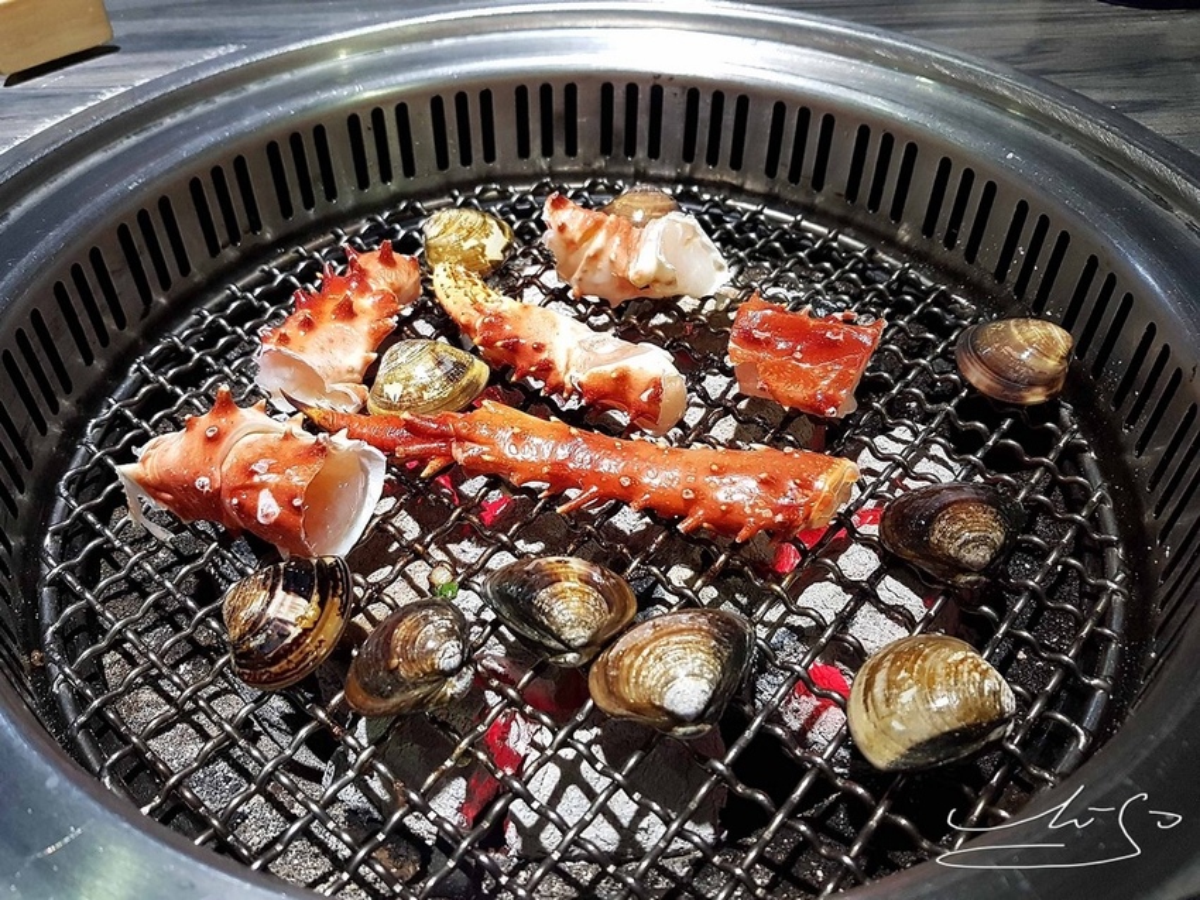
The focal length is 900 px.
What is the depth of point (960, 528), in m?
0.235
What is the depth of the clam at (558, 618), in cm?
22.4
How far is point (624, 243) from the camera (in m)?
0.310
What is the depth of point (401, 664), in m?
0.205
